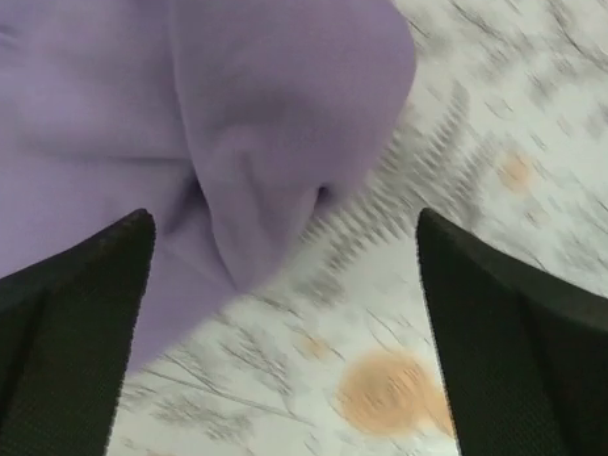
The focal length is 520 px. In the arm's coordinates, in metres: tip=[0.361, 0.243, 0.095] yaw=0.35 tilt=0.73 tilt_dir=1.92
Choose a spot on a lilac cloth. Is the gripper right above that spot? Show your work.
Lilac cloth: pixel (201, 66)
Spot straight below the gripper: (286, 182)
Error right in the picture ≈ -0.032 m
Error up in the picture ≈ 0.046 m
Picture right, in the arm's axes = (cos(yaw), sin(yaw)) = (cos(0.35), sin(0.35)) = (0.939, 0.343)
Picture up, in the arm's axes = (-sin(yaw), cos(yaw)) = (-0.343, 0.939)
Move = error right * picture right + error up * picture up = -0.032 * (0.939, 0.343) + 0.046 * (-0.343, 0.939) = (-0.046, 0.032) m
Target = tip + move = (0.361, 0.243) + (-0.046, 0.032) = (0.315, 0.275) m
Distance to move = sqrt((-0.046)^2 + 0.032^2) = 0.056 m
Lined up (within 0.02 m)? 0.056 >= 0.02, so no
